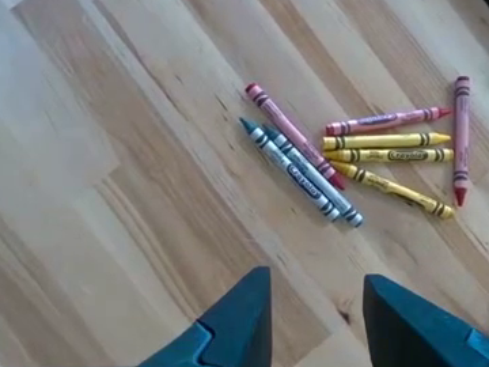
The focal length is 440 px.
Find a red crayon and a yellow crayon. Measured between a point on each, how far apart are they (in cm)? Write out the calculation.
Red crayon: pixel (257, 93), depth ≈ 28.6 cm
Yellow crayon: pixel (348, 170), depth ≈ 29.4 cm
Difference across the image ≈ 7.8 cm
Depth difference = 29.4 − 28.6 = 0.8 cm
Total distance = √(difference across the image² + depth difference²) = √(7.8² + 0.8²) = 7.8 cm
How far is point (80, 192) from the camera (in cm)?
27.1
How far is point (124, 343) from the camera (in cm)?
27.0
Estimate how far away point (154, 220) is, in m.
0.28
